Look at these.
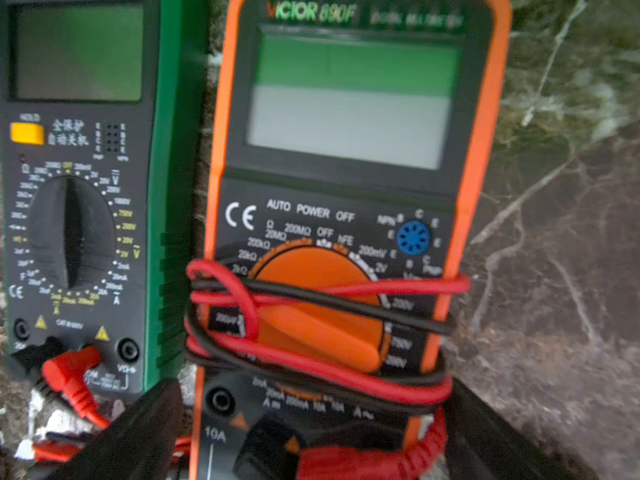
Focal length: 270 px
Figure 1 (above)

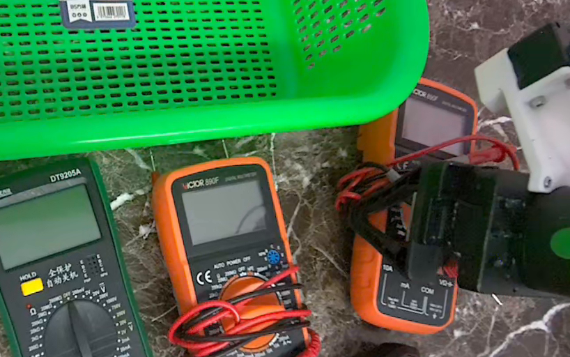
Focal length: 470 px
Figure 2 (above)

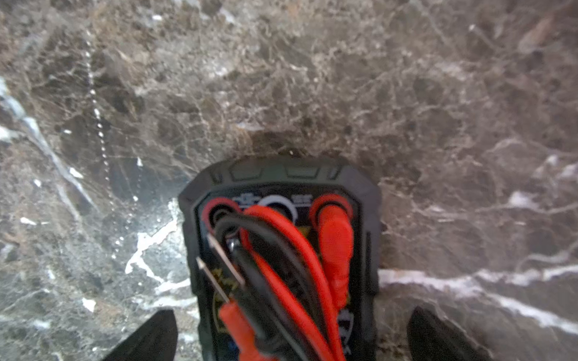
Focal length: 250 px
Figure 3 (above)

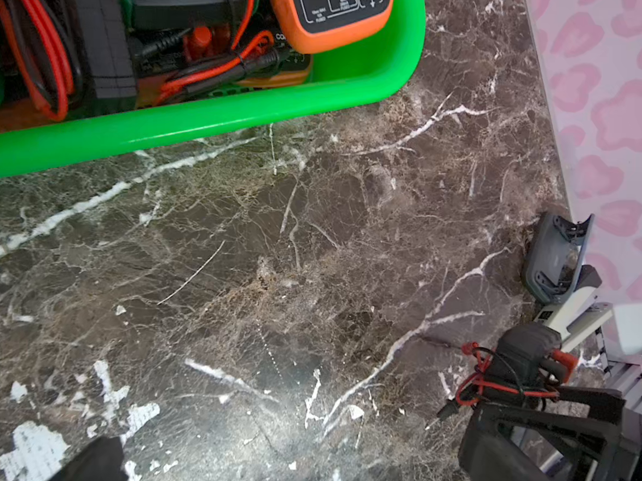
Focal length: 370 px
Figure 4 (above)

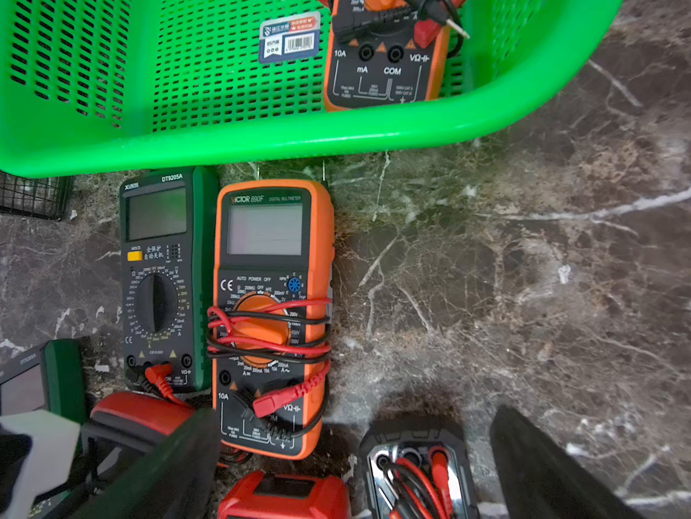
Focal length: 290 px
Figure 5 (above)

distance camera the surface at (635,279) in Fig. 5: 0.171 m
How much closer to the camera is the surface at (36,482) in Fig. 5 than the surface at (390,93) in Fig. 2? 0.189 m
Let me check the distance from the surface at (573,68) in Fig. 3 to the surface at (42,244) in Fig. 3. 0.233 m
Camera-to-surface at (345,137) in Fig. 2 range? 0.422 m
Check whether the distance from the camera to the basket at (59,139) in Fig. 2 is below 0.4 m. yes
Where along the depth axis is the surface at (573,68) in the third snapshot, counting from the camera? 0.087 m
